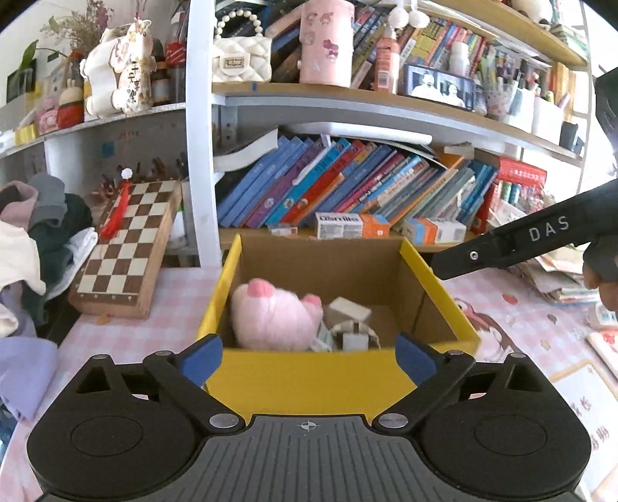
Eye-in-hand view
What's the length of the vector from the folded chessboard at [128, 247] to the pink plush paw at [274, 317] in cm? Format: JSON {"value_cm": 31.9}
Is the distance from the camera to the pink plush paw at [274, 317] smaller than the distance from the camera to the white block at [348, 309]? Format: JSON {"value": true}
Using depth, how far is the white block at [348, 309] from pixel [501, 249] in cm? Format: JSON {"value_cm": 27.0}
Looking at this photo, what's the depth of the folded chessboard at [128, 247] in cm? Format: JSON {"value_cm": 40.4}
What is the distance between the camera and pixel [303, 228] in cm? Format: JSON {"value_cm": 59.5}
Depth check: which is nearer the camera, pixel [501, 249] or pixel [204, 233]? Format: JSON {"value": "pixel [501, 249]"}
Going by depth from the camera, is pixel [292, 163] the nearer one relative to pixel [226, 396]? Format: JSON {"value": false}
